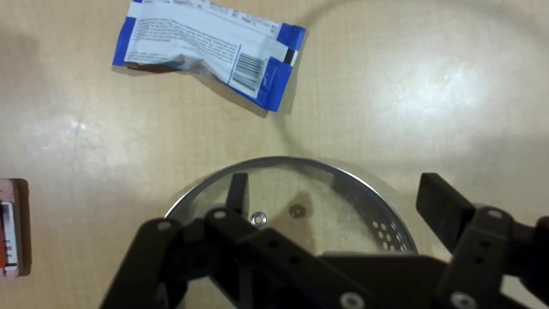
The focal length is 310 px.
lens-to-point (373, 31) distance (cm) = 25.6
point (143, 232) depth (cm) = 10.3
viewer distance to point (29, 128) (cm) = 25.9
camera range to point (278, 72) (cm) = 24.5
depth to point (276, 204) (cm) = 25.6
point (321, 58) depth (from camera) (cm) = 25.7
